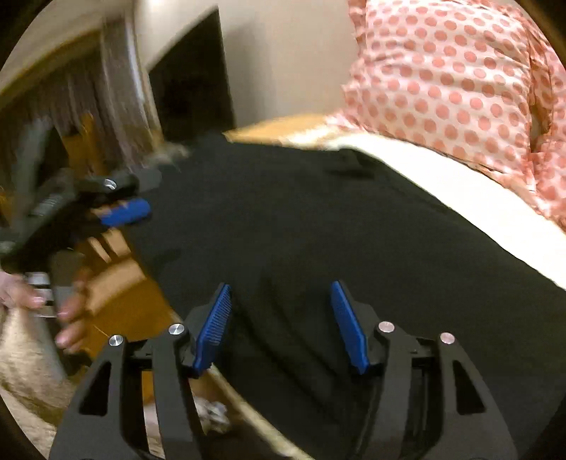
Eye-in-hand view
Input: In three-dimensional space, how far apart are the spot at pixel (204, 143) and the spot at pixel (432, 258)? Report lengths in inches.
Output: Approx. 16.5 in
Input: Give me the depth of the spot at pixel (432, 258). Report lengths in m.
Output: Approx. 0.136 m
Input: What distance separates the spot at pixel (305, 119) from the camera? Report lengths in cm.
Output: Approx. 55.1 cm
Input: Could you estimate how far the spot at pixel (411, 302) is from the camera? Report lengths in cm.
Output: Approx. 11.7 cm
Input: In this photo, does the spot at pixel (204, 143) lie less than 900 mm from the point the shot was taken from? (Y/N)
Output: Y
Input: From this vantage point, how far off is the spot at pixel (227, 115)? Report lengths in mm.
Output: Approx. 747 mm
